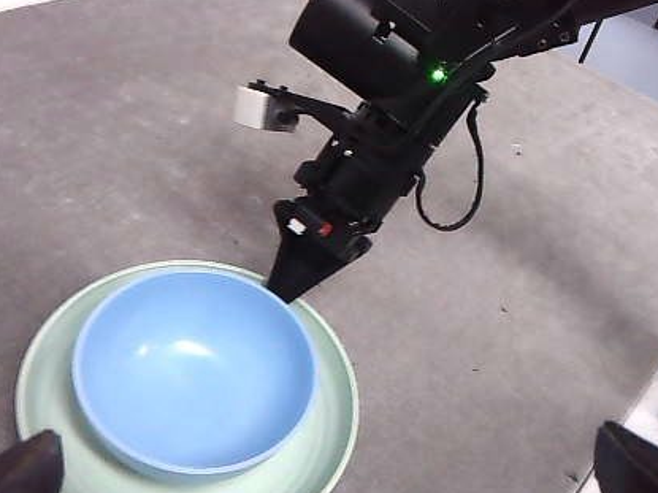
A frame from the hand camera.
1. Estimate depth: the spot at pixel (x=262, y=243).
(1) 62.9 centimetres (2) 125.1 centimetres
1
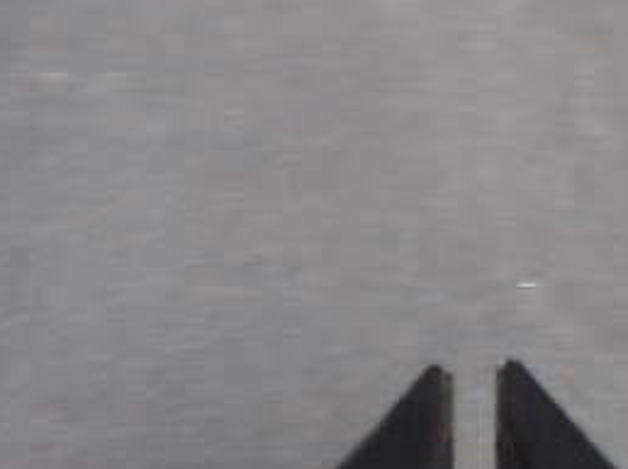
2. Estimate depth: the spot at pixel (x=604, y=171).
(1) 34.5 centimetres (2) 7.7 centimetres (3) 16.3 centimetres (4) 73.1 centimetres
1
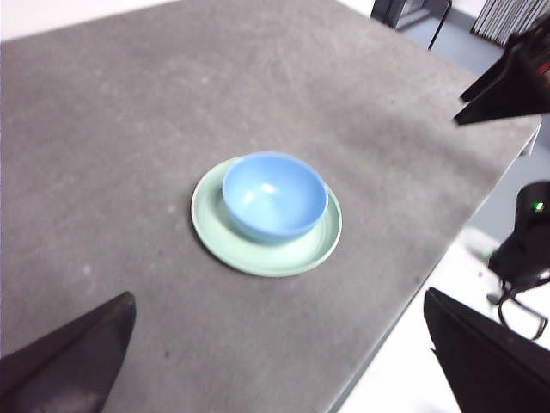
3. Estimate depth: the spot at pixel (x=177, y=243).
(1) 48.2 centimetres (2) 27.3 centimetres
1
